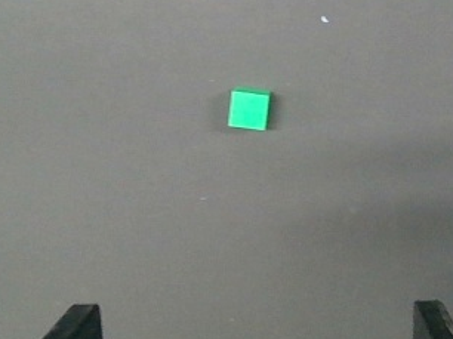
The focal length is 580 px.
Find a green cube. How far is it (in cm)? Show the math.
Location: (250, 102)
Edge pixels: (229, 106), (268, 111)
Size in pixels = √((268 - 229)² + (111 - 106)²) = 39 px
True size ≈ 3.8 cm
Depth = focal length × true size / size in pixels = 580 × 3.8 / 39 = 56.5 cm
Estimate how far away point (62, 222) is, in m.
0.621
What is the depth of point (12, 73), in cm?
58.5
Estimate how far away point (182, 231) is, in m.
0.623
